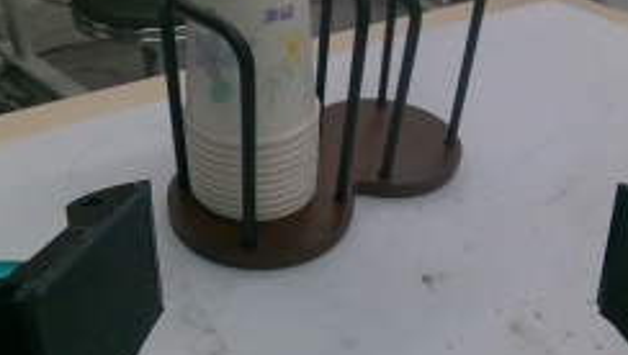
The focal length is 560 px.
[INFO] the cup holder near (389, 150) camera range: 33.0 cm
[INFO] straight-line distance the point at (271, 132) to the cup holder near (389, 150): 8.7 cm
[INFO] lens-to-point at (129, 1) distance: 116.7 cm
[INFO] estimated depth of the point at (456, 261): 30.3 cm
